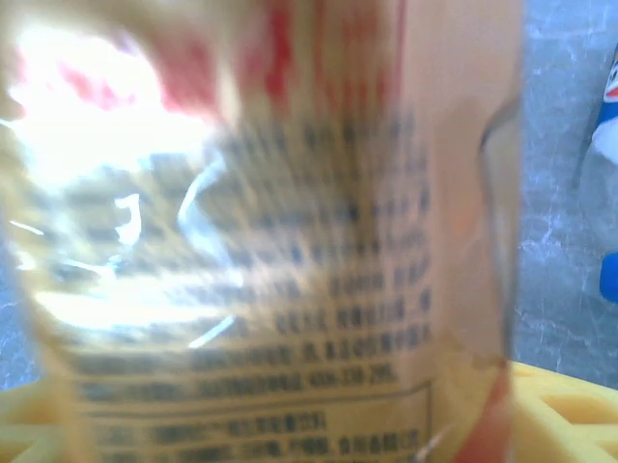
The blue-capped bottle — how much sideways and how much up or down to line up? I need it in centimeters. 18.3 to the right and 0.2 up
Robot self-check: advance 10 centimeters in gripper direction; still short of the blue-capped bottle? Yep.
